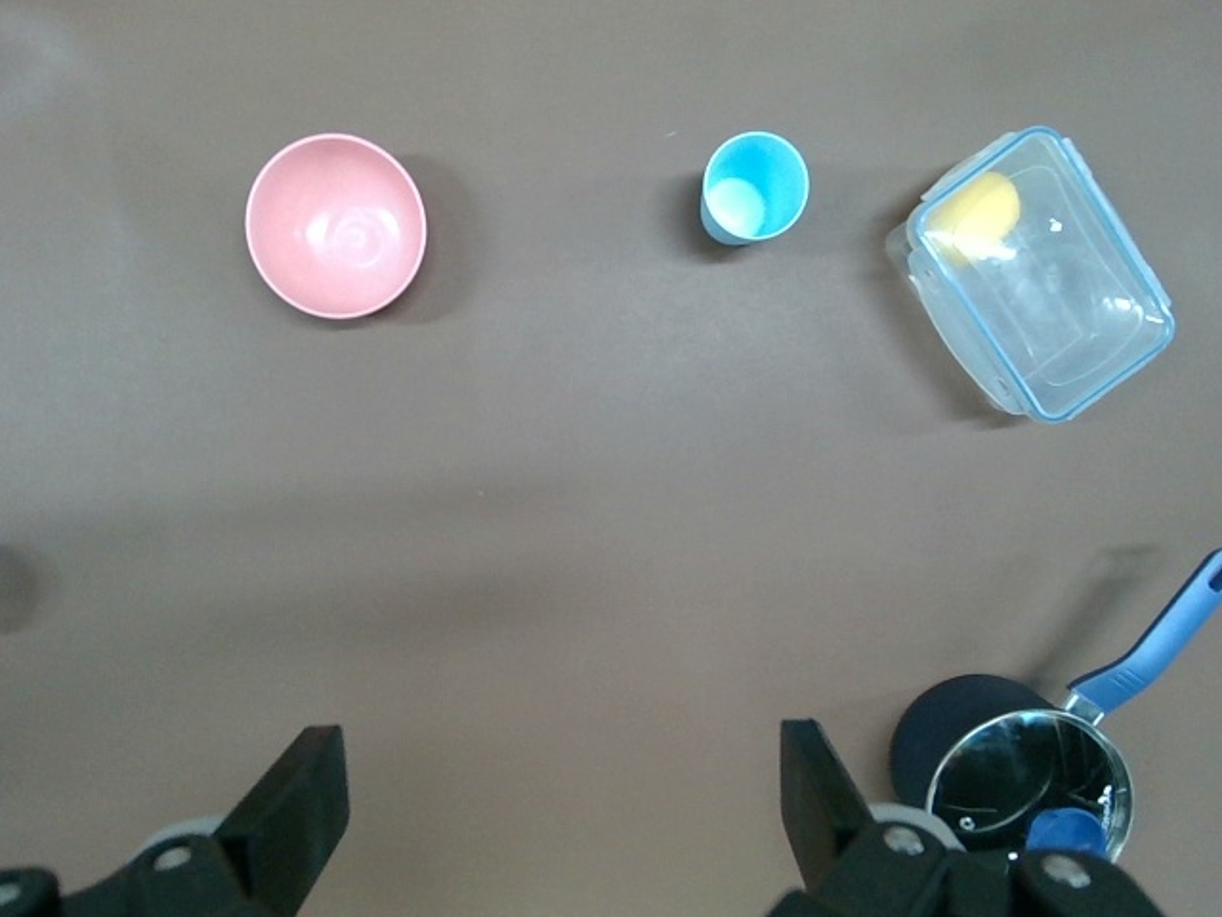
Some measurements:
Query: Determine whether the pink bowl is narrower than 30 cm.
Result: yep
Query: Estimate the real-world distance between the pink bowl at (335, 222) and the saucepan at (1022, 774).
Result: about 73.6 cm
